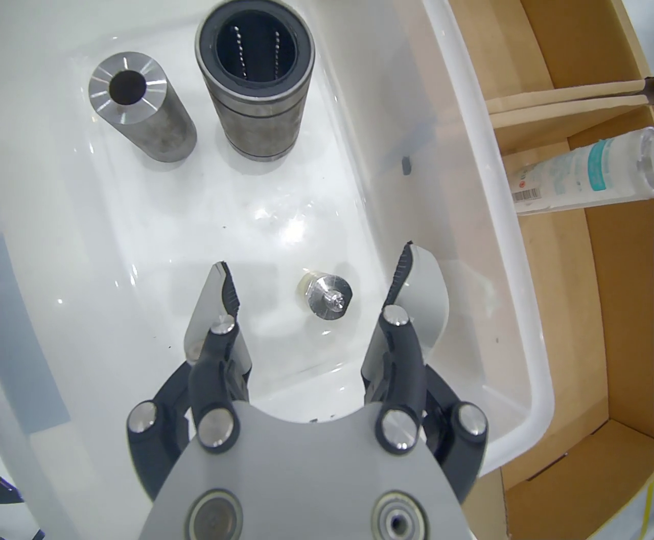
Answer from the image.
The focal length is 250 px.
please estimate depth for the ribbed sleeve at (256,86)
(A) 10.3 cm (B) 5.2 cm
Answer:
A
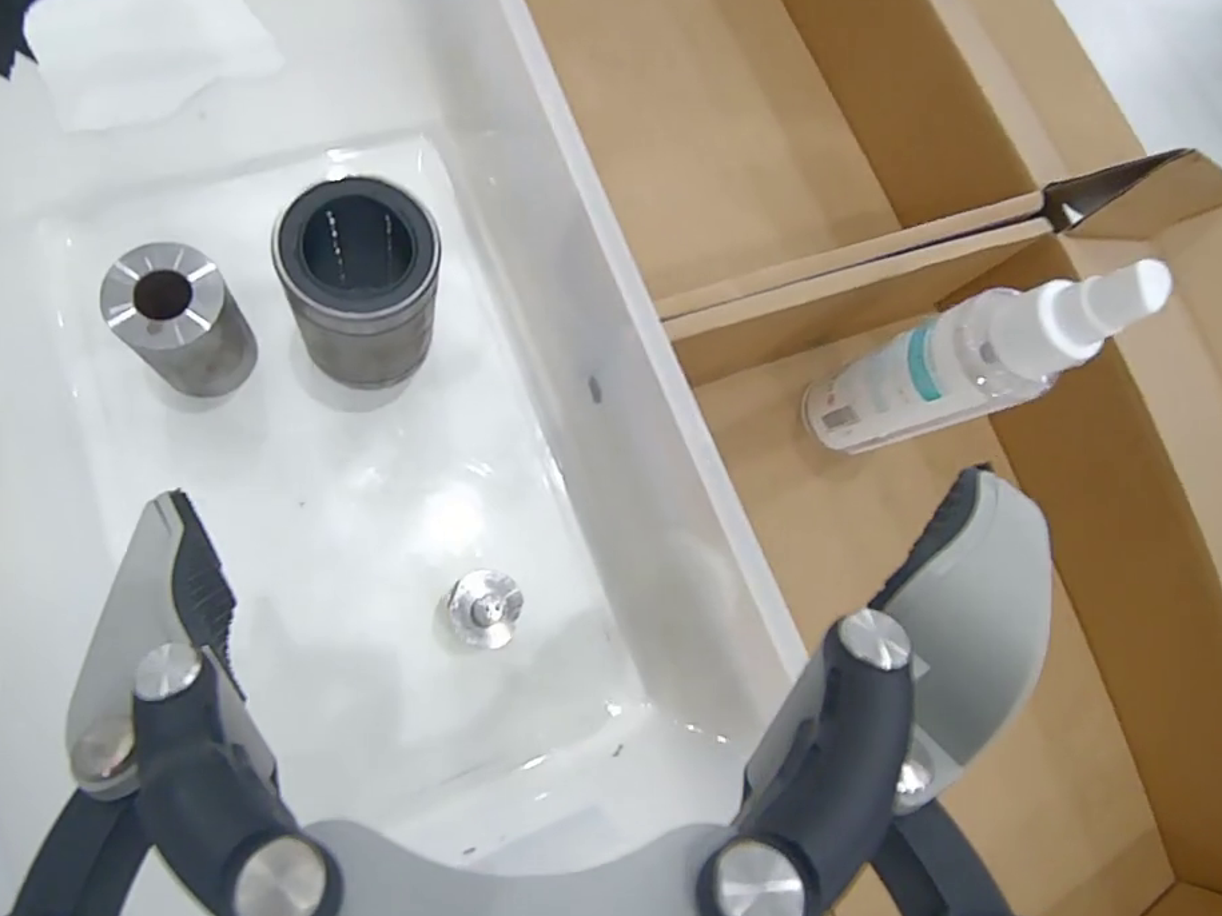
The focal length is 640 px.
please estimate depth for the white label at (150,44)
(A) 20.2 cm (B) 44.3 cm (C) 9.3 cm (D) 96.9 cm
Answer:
A
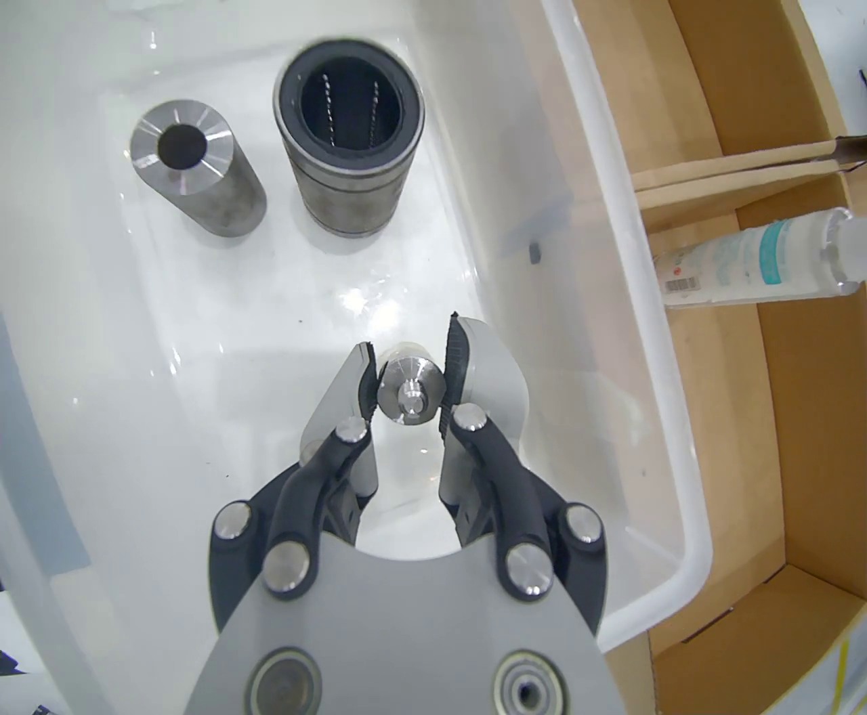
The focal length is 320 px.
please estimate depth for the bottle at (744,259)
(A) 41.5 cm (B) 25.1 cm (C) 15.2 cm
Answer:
C
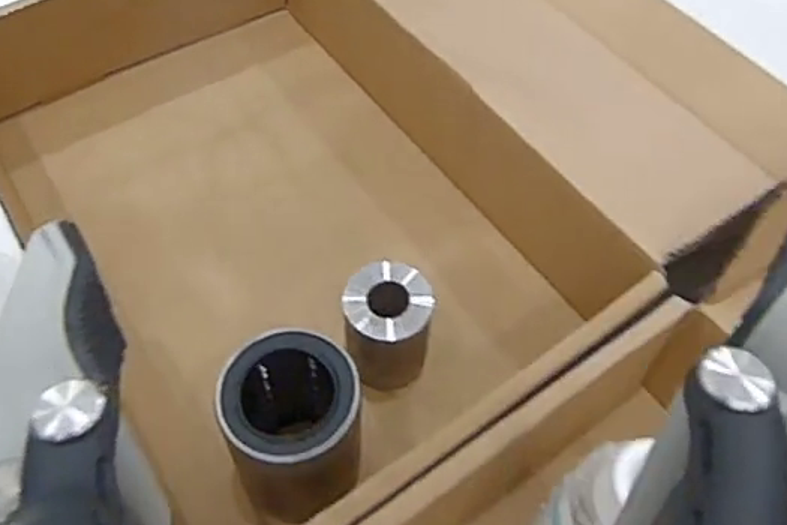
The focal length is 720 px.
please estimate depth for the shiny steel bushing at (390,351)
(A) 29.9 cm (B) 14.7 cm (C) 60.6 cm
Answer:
A
